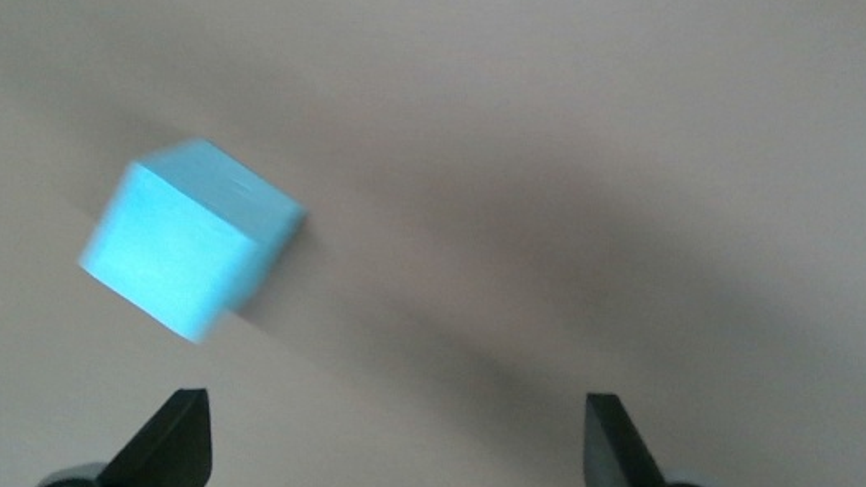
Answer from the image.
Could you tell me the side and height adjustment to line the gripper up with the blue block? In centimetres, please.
left: 9.6 cm and up: 2.4 cm

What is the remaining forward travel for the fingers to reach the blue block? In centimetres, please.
11.3 cm

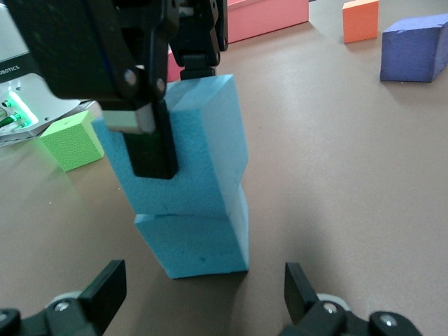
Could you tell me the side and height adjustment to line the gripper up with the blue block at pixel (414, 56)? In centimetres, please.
right: 23.6 cm and up: 17.4 cm

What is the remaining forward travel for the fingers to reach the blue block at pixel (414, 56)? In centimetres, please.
17.3 cm

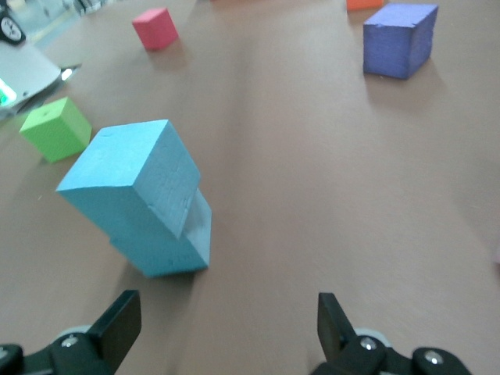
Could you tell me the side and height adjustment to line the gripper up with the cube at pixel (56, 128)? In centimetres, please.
left: 26.1 cm and up: 11.4 cm

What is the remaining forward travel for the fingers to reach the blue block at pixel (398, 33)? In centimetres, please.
19.1 cm

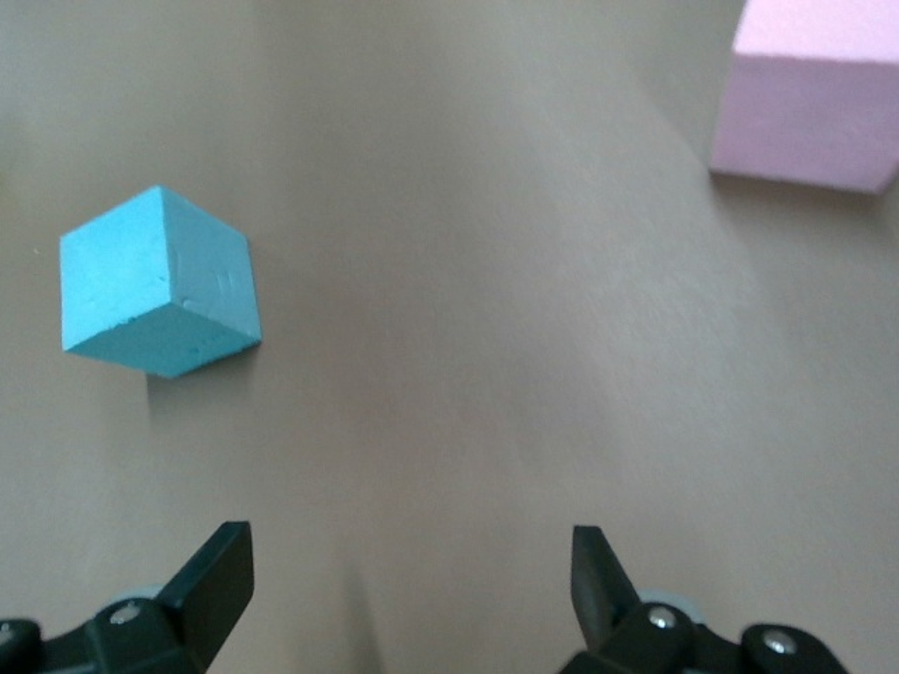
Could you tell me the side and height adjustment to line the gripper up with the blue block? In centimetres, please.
left: 11.3 cm and up: 8.0 cm

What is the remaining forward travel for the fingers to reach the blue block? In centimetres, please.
7.3 cm

